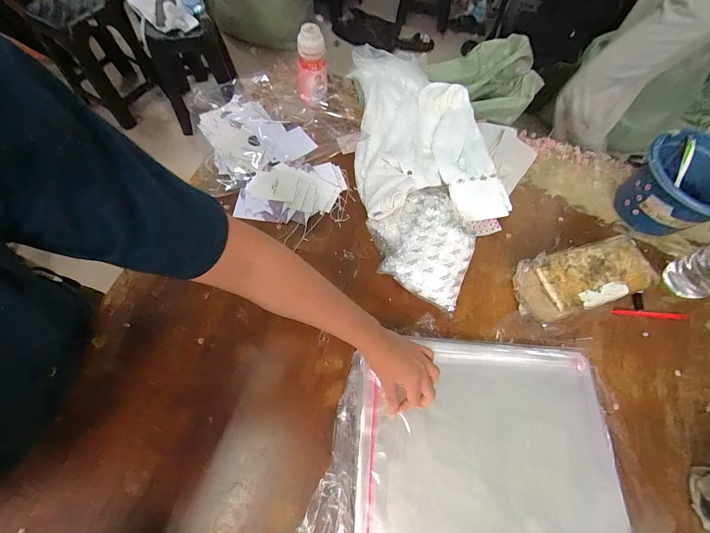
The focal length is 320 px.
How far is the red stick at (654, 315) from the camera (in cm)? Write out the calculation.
Edges: (610, 311), (687, 318)
True size ≈ 14.2 cm
Size in the image = sqrt((687 - 610)^2 + (318 - 311)^2) = 77 px
Depth = focal length * true size / size in the image = 320 * 14.2 / 77 = 59.0 cm
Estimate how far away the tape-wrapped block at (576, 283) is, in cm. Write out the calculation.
Edges: (516, 297), (644, 257)
True size ≈ 24.4 cm
Size in the image = sqrt((644 - 516)^2 + (297 - 257)^2) = 134 px
Depth = focal length * true size / size in the image = 320 * 24.4 / 134 = 58.3 cm
